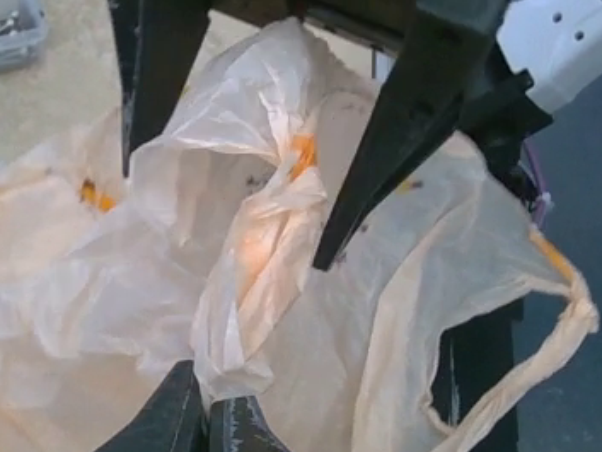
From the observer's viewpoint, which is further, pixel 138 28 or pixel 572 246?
pixel 572 246

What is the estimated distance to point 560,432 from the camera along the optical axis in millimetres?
538

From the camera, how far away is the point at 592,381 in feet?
1.860

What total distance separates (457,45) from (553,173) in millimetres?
488

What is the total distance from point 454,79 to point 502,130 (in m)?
0.295

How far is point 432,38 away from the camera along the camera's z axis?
206 mm

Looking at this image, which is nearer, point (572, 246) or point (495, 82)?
point (495, 82)

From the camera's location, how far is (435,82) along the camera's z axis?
21.8 centimetres

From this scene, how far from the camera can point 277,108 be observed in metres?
0.241

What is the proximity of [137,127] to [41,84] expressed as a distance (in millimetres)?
324

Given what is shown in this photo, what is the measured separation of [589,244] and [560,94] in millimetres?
200

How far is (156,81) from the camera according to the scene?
10.58 inches

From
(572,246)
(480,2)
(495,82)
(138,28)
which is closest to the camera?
(480,2)

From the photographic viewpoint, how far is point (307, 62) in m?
0.257

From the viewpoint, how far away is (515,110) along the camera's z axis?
0.483 meters

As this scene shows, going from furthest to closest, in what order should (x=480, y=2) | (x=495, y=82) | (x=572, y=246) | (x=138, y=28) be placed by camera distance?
(x=572, y=246) > (x=495, y=82) > (x=138, y=28) > (x=480, y=2)

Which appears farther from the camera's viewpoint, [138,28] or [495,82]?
[495,82]

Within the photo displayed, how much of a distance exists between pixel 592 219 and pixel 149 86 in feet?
1.611

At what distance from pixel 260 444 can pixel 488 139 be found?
0.424 meters

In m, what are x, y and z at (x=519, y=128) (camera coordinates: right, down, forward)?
(0.142, -0.063, 0.496)

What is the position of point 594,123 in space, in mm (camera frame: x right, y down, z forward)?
(271, -94, 705)

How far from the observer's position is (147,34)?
253 mm

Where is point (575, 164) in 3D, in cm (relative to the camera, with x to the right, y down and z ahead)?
(24.3, -5.4, 67.3)
